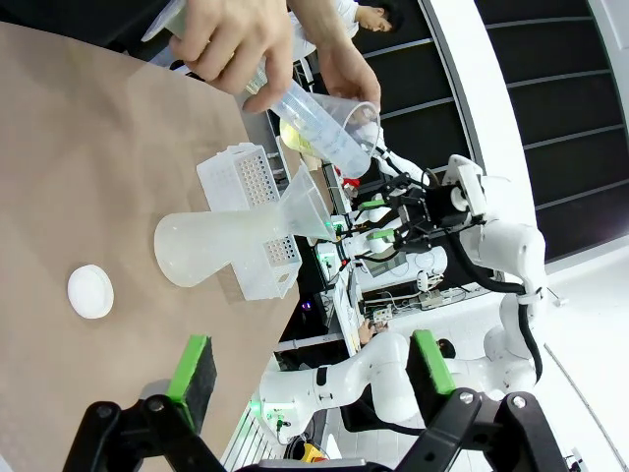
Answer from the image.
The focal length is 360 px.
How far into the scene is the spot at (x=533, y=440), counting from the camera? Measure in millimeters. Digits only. 74
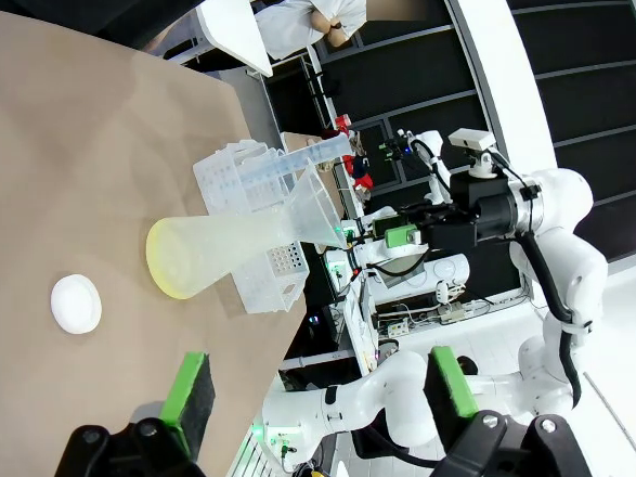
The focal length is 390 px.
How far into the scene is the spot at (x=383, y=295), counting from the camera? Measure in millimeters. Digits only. 3690
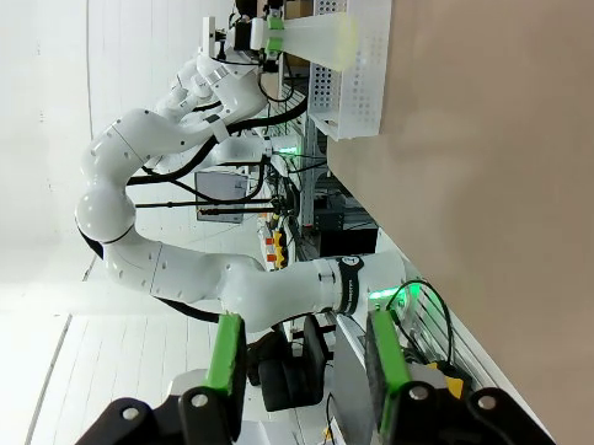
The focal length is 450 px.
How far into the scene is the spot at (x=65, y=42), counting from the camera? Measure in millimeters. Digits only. 3979
